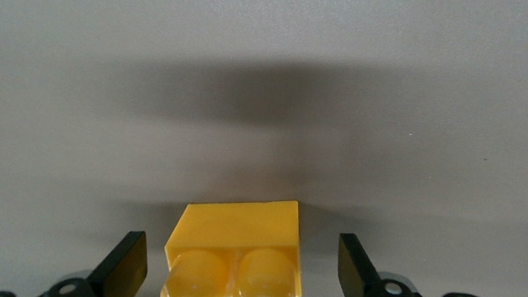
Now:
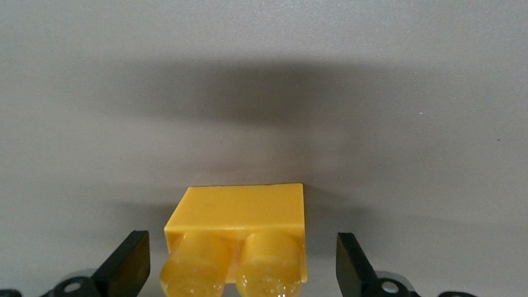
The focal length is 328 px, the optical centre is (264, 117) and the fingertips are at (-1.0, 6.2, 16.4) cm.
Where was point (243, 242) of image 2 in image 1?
[240, 259]
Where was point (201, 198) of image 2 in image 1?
[200, 215]
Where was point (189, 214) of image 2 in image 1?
[189, 233]
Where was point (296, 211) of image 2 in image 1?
[291, 229]
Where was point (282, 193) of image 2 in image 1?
[278, 212]
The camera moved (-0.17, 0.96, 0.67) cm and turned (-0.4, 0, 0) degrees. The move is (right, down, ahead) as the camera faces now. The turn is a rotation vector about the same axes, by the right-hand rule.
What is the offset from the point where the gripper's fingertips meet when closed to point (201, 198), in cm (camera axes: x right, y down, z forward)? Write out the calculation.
Same point in image 1: (200, 215)
Lens distortion: small
Without the rotation = (200, 215) rotated by (0.4, 0, 0) degrees = (200, 213)
Parallax in y = 213 - 198 = 15 px
Pixels from centre = 213 - 117 = 96 px
Depth = (focal length * move down - pixels from centre * move ahead) / parallax = (328 * 0.96 - 96 * 0.67) / 15 = (314.88 - 64.32) / 15 = 250.56 / 15 = 16.7 cm
Right of the camera = (x - centre x) * depth / focal length = (201 - 264) * 16.7 / 328 = -3.2 cm
Down from the camera = (y - centre y) * depth / focal length = (198 - 117) * 16.7 / 328 = 4.1 cm
From the fingertips = (right, down, depth) - fingertips = (-3.2, 4.1, 16.7) - (-1.0, 6.2, 16.4) = (-2.2, -2.1, 0.3) cm
Between the fingers? no
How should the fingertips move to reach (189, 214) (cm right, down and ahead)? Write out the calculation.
Same point in image 1: (189, 233)
Lens distortion: small
Without the rotation = (189, 233) rotated by (0.4, 0, 0) degrees = (189, 230)
Parallax in y = 230 - 214 = 16 px
Pixels from centre = 230 - 117 = 113 px
Depth = (focal length * move down - pixels from centre * move ahead) / parallax = (328 * 0.96 - 113 * 0.67) / 16 = (314.88 - 75.71) / 16 = 239.17 / 16 = 14.9 cm
Right of the camera = (x - centre x) * depth / focal length = (189 - 264) * 14.9 / 328 = -3.4 cm
Down from the camera = (y - centre y) * depth / focal length = (214 - 117) * 14.9 / 328 = 4.4 cm
From the fingertips = (right, down, depth) - fingertips = (-3.4, 4.4, 14.9) - (-1.0, 6.2, 16.4) = (-2.4, -1.8, -1.5) cm
Between the fingers? no
